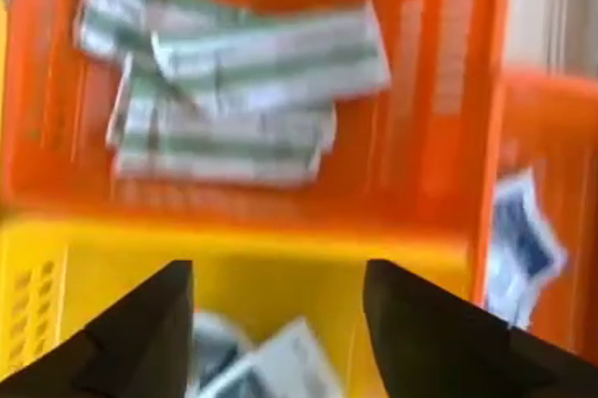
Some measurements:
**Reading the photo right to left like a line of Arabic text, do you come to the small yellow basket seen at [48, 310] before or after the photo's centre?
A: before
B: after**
B

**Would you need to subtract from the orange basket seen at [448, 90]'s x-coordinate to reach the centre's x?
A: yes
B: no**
A

